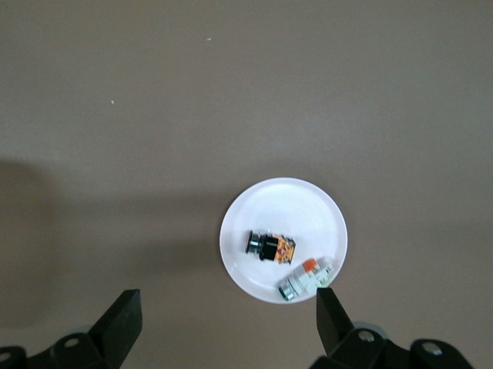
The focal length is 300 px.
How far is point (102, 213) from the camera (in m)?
0.45
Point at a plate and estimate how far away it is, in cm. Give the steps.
Position in the image: (288, 207)
Edges: (232, 279), (333, 201)
Size in pixels = √((333 − 232)² + (279 − 201)²) = 128 px
Real size ≈ 18.5 cm
Distance = focal length × real size / size in pixels = 300 × 18.5 / 128 = 43.4 cm
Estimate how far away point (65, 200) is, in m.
0.45
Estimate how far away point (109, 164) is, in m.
0.44
